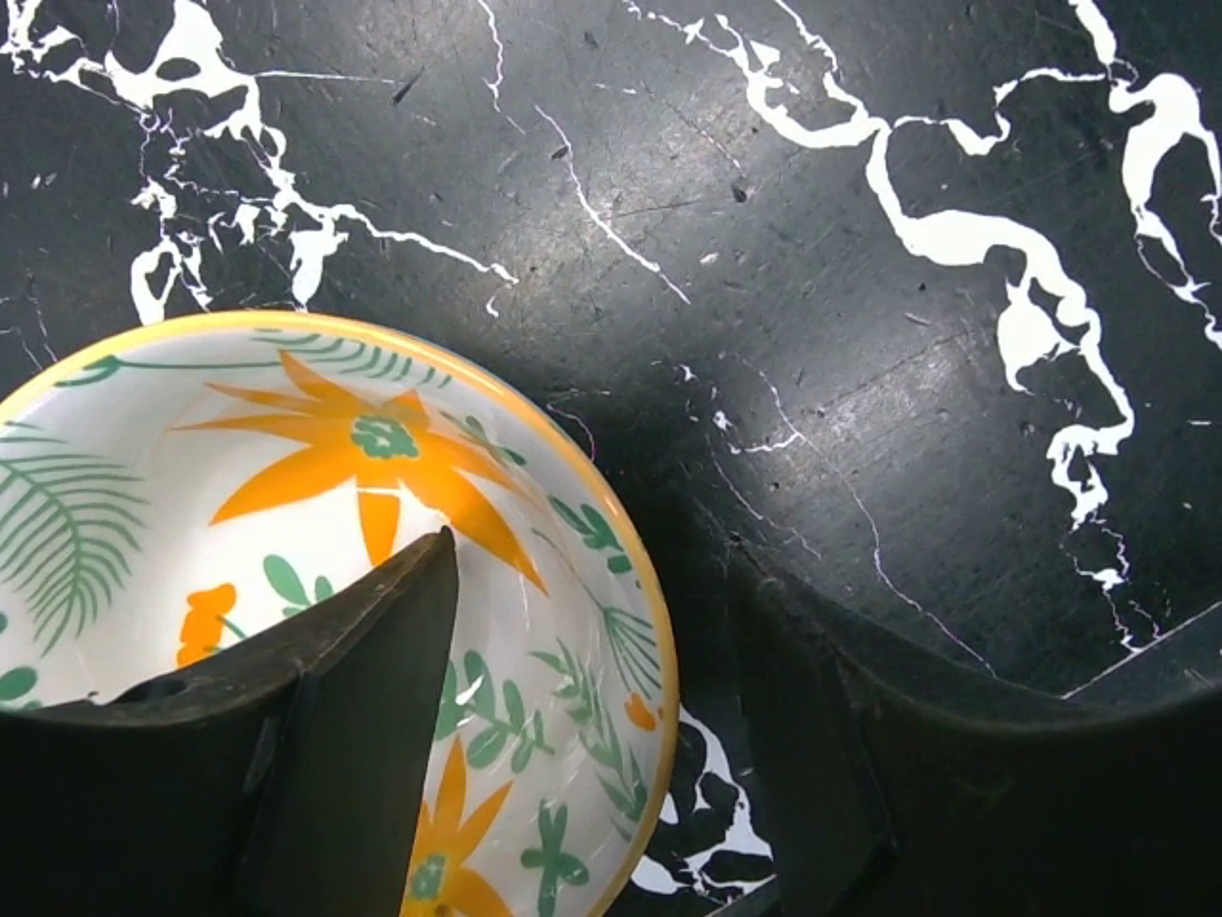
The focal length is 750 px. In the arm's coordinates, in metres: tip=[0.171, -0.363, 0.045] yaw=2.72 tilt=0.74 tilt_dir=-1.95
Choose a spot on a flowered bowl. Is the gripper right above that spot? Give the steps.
Flowered bowl: at (210, 469)
Where the gripper would land: (588, 558)
Gap right in the image ≈ -0.071 m
Gap up in the image ≈ 0.019 m
Image right, in the arm's axes = (cos(yaw), sin(yaw)) = (cos(2.72), sin(2.72)) = (-0.912, 0.409)
Image up, in the arm's axes = (-sin(yaw), cos(yaw)) = (-0.409, -0.912)
Move = gap right × image right + gap up × image up = -0.071 × (-0.912, 0.409) + 0.019 × (-0.409, -0.912) = (0.057, -0.046) m
Goal = tip + move = (0.171, -0.363) + (0.057, -0.046) = (0.228, -0.409) m
Distance to move = √(0.057² + (-0.046)²) = 0.073 m
Lined up (within 0.02 m)? 0.073 ≥ 0.02, so no
